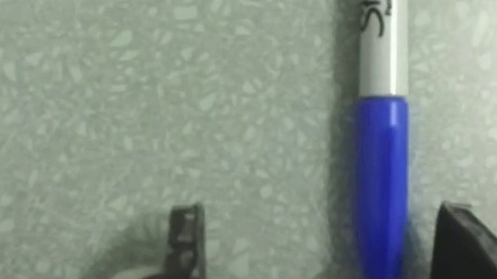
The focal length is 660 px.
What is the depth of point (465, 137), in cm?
17.6
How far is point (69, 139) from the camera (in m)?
0.181
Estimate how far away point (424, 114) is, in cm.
17.7
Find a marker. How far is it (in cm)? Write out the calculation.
Position in the image: (381, 111)
Endpoints: (360, 65), (407, 66)
Size in the image = √((407 - 360)² + (66 - 65)²) = 47 px
Physical size ≈ 1.2 cm
Depth = focal length · physical size / size in the image = 660 · 1.2 / 47 = 16.9 cm
